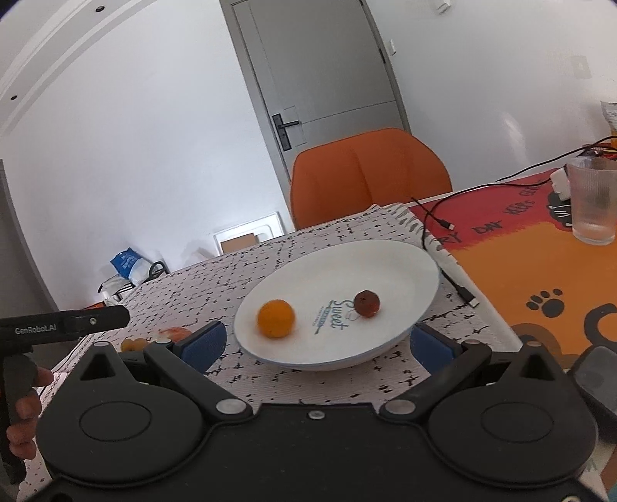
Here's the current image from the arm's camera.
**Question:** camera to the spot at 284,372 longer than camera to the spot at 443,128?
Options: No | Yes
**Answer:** No

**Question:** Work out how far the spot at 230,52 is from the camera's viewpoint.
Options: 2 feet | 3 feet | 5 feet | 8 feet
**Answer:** 5 feet

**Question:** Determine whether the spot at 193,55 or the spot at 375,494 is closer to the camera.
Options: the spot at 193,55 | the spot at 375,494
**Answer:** the spot at 375,494

